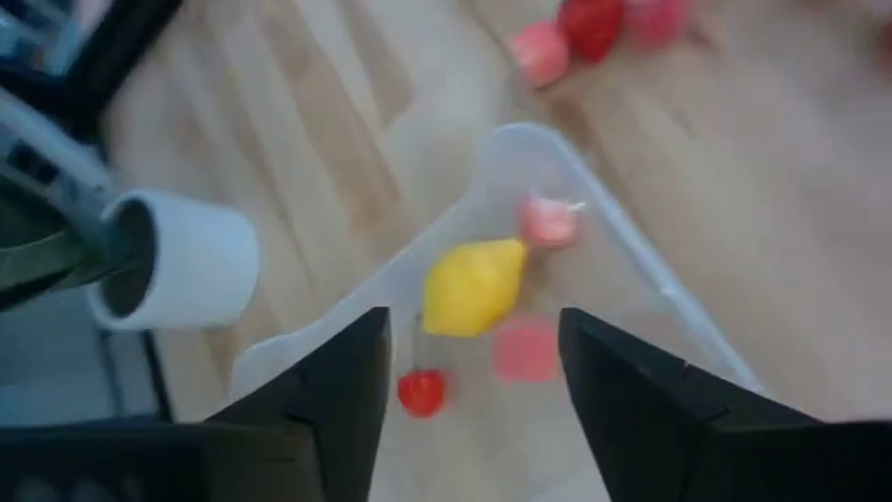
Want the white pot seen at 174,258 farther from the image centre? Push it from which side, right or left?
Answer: Right
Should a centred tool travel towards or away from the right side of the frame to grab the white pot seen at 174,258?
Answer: Away from
